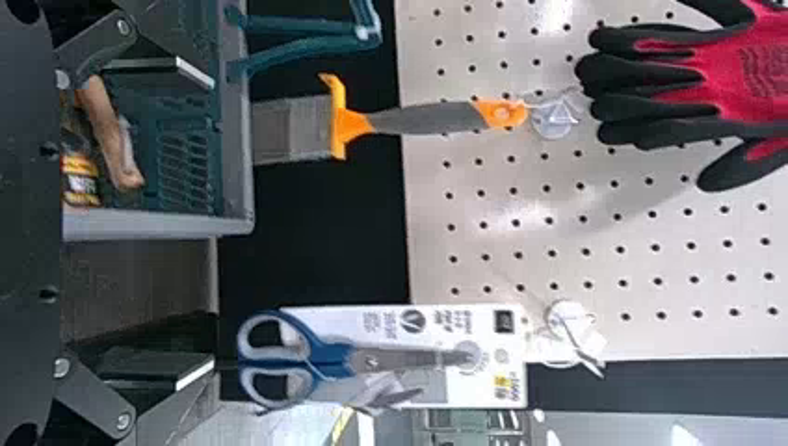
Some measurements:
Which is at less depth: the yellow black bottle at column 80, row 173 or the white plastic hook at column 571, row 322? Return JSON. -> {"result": "yellow black bottle"}
